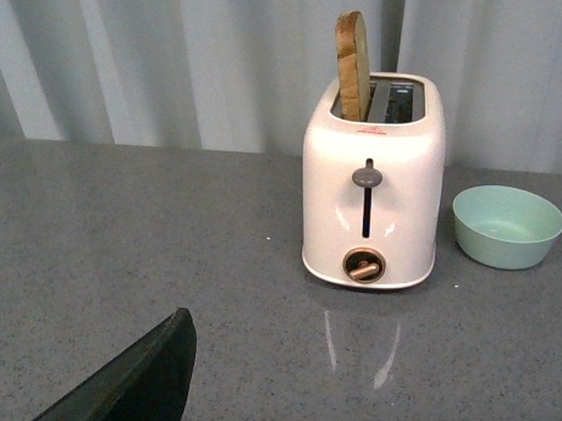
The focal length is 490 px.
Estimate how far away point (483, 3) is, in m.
0.611
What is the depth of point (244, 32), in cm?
67.0
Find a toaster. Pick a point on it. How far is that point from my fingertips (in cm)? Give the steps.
Where the fingertips would meet: at (384, 329), depth: about 10.2 cm
Toaster: at (373, 171), depth: about 39.0 cm
Ahead = object depth - fingertip depth = 39.0 - 10.2 = 28.8 cm
Right of the fingertips: about 1.6 cm
Down from the fingertips: about -6.6 cm
Total distance = sqrt(ahead^2 + right^2 + down^2) = sqrt(28.8^2 + 1.6^2 + (-6.6)^2) = 29.6 cm
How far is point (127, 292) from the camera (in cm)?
47.9
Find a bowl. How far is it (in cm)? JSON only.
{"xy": [508, 226], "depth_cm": 58.9}
